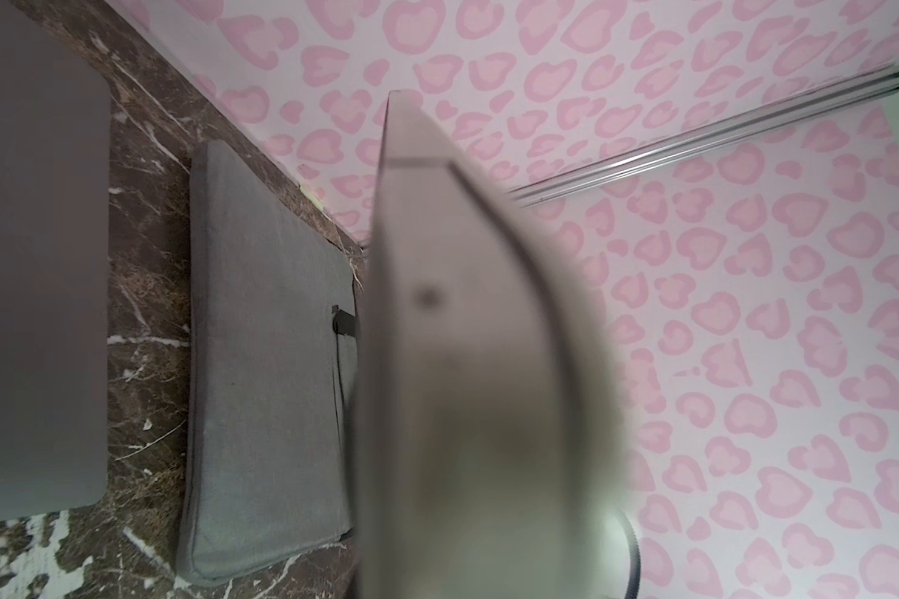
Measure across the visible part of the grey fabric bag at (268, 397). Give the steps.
True span ≈ 37.6 cm
Opposite edges: (262, 567), (276, 197)
Span in the image = √((276 − 262)² + (567 − 197)²) = 370 px
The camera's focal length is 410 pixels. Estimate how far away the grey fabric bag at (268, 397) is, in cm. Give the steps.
Distance = focal length × true span / span in the image = 410 × 37.6 / 370 = 41.7 cm
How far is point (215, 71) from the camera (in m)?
0.48
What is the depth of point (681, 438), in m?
0.70
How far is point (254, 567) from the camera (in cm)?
35.4
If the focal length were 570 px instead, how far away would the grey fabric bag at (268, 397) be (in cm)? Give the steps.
Distance = focal length × true span / span in the image = 570 × 37.6 / 370 = 57.9 cm
